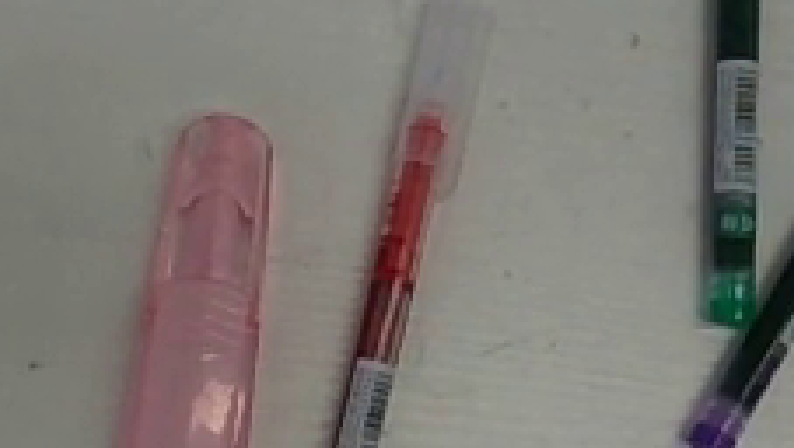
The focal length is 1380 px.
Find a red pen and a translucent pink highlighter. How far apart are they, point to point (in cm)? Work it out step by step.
Red pen: pixel (456, 26), depth ≈ 30.3 cm
Translucent pink highlighter: pixel (183, 435), depth ≈ 27.8 cm
Gap in the image plane ≈ 10.6 cm
Depth gap = 30.3 - 27.8 = 2.5 cm
Straight-line distance = √(gap in the image plane² + depth gap²) = √(10.6² + 2.5²) = 10.9 cm
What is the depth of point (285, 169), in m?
0.300
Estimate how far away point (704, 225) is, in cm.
30.6
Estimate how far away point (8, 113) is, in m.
0.296
